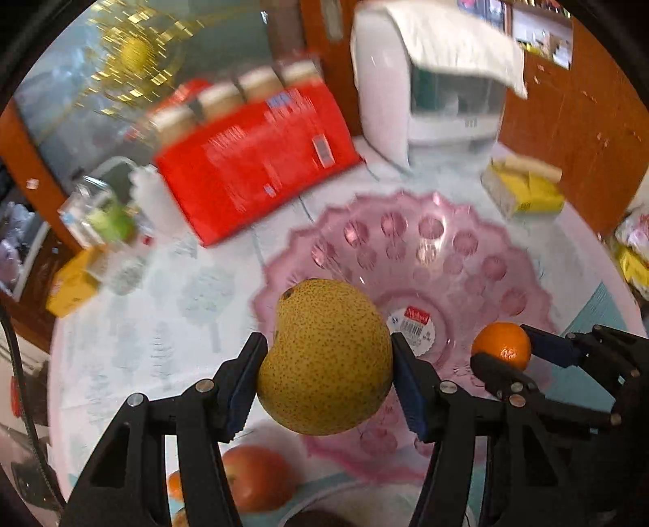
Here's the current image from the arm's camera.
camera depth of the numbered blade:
Not found.
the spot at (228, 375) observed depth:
8.0 centimetres.
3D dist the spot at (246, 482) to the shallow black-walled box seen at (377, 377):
Shallow black-walled box not visible.
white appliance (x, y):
(426, 89)
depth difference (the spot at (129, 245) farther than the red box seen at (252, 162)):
8.7 centimetres.
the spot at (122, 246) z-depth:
32.8 centimetres.
